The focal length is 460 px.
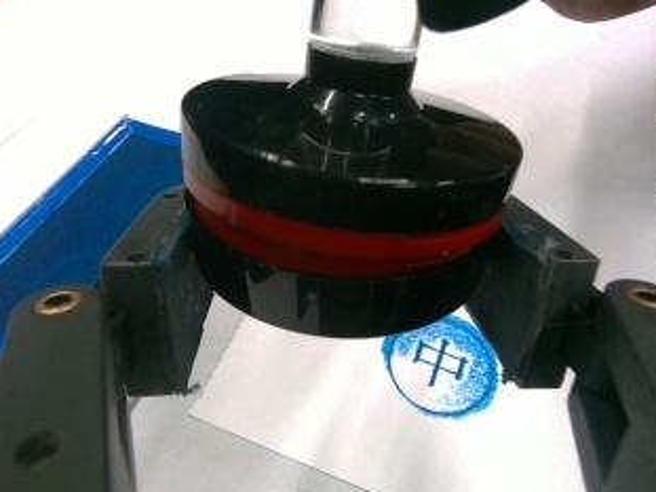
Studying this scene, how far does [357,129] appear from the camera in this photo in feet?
0.236

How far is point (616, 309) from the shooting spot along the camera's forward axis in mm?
70

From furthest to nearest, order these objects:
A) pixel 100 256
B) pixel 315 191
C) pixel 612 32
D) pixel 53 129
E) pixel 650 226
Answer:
pixel 612 32 → pixel 53 129 → pixel 650 226 → pixel 100 256 → pixel 315 191

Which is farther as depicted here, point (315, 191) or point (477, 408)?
point (477, 408)

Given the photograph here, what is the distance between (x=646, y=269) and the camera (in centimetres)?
20.7

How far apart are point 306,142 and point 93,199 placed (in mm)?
178

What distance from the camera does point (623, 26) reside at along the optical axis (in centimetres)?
34.0

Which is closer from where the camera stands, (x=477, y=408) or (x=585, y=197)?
(x=477, y=408)

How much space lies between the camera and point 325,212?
0.066m

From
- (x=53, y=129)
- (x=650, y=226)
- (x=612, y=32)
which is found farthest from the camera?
(x=612, y=32)

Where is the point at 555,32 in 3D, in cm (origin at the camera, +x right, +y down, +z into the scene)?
(16.3, -15.3, 33.3)

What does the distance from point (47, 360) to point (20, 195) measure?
0.714 ft

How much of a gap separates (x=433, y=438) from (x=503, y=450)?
0.078 feet

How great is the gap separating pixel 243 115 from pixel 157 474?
0.135 m

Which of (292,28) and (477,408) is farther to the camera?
(292,28)

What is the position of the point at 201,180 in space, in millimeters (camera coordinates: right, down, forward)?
(-20, -11, 73)

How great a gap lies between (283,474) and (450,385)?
0.225ft

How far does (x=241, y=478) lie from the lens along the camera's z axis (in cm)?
15.3

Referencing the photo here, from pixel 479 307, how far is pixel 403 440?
8.6 centimetres

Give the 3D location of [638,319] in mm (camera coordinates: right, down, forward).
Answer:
(45, 11, 68)

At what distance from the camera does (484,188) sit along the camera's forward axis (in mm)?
70

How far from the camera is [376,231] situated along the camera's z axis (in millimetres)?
67

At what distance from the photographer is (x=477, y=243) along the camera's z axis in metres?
0.078
